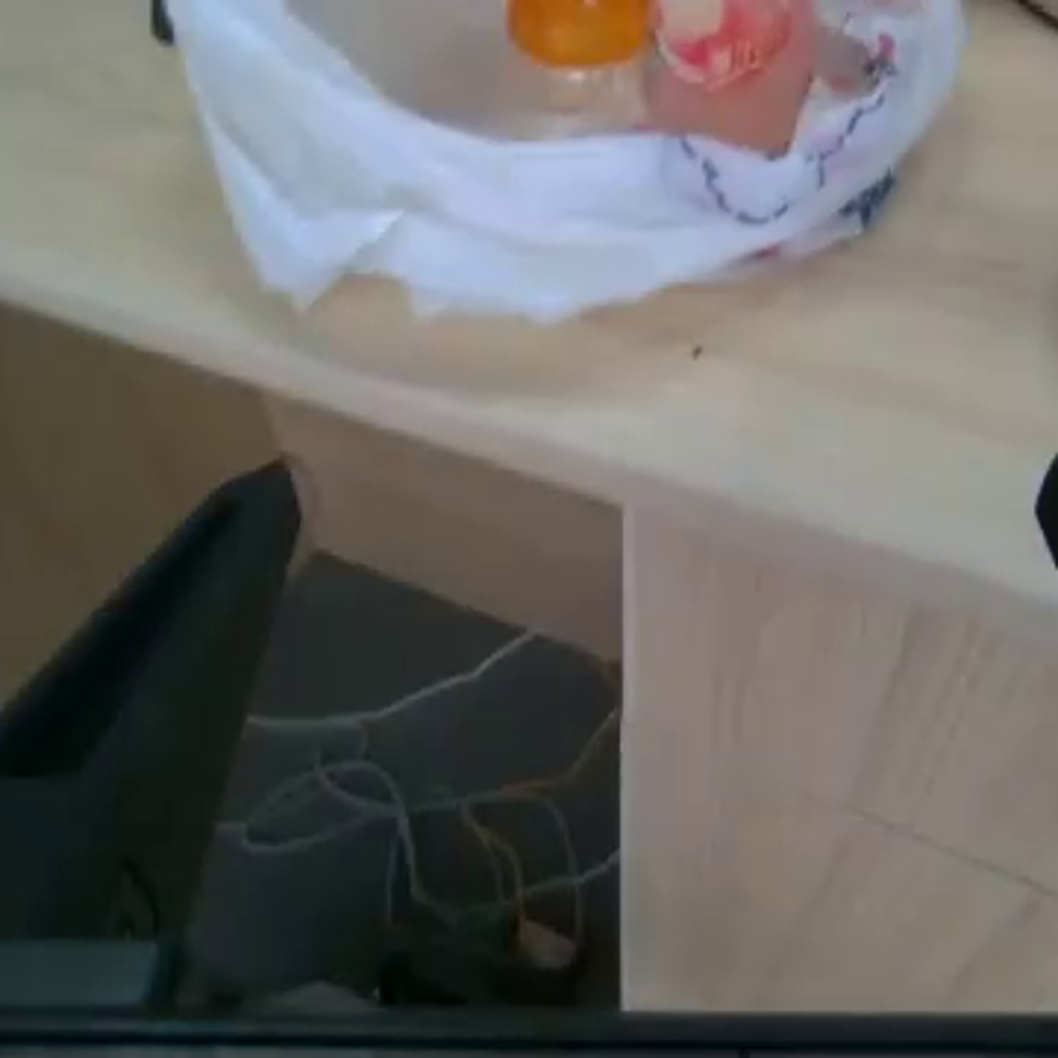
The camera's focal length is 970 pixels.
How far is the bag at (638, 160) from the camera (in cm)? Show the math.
Physical size ≈ 22.9 cm
Edges: (216, 160), (897, 160)
Size in pixels = 897 - 216 = 681 px
Distance = focal length * physical size / size in pixels = 970 * 22.9 / 681 = 32.6 cm
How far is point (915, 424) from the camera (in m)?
0.299
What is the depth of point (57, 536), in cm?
105.2
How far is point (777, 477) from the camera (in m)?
0.288
